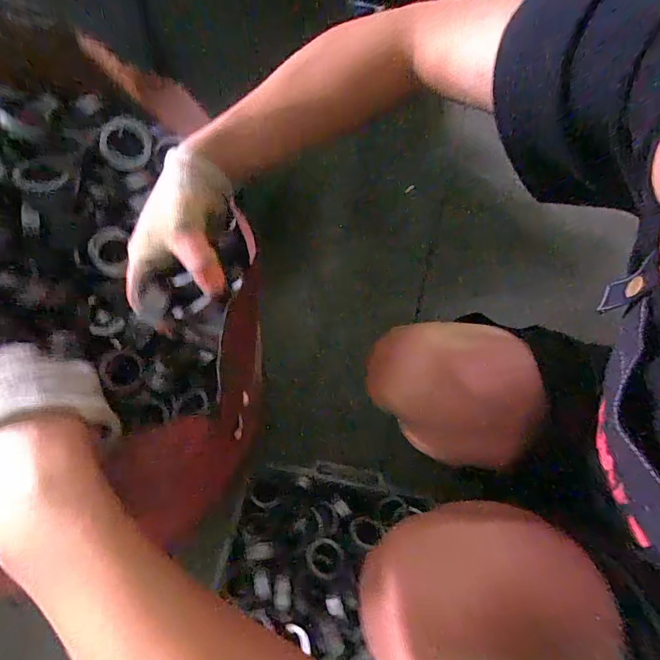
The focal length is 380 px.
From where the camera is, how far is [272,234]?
46.2 centimetres

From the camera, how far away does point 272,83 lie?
0.33m

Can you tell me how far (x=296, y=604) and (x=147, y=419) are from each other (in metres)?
0.30

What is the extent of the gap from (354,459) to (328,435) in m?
0.06

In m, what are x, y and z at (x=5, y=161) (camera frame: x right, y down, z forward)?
(-0.357, -0.186, 0.423)

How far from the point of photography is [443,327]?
1.403 ft

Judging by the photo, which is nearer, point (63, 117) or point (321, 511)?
point (63, 117)

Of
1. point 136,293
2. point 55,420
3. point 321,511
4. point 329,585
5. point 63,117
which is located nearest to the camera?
point 55,420

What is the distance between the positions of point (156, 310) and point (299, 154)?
211mm

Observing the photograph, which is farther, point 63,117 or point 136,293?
point 63,117

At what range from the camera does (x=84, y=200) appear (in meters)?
0.47

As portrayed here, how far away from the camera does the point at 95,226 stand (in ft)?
1.56

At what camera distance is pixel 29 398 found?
0.20 m

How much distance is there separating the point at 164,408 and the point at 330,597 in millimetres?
327

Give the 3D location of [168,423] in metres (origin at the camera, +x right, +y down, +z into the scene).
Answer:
(-0.206, 0.119, 0.490)

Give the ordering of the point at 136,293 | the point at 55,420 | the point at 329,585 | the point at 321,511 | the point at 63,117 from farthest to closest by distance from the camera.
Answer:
1. the point at 321,511
2. the point at 329,585
3. the point at 63,117
4. the point at 136,293
5. the point at 55,420

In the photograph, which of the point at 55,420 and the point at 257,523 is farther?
the point at 257,523

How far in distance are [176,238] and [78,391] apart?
0.425 feet

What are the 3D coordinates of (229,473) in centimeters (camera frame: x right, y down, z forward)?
(-15.0, 21.4, 57.1)

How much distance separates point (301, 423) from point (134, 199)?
0.39 meters

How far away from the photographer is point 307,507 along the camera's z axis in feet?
1.90

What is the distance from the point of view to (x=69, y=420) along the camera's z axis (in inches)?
8.22

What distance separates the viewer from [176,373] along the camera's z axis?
483mm
